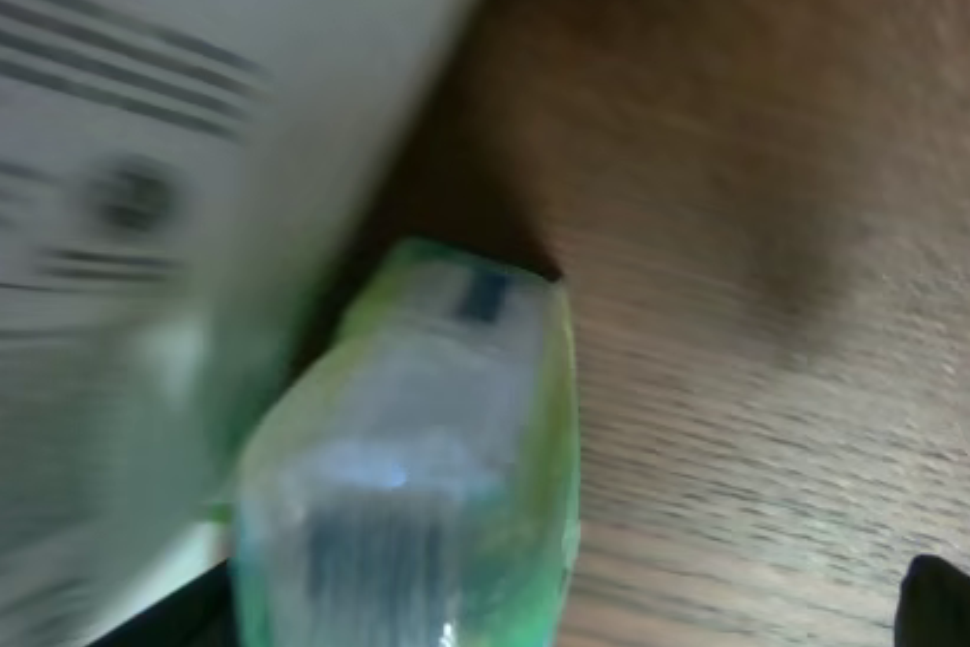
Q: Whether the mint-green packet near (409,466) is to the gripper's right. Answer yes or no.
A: No
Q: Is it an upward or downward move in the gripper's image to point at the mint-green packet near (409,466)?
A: Up, toward the mint-green packet near (409,466).
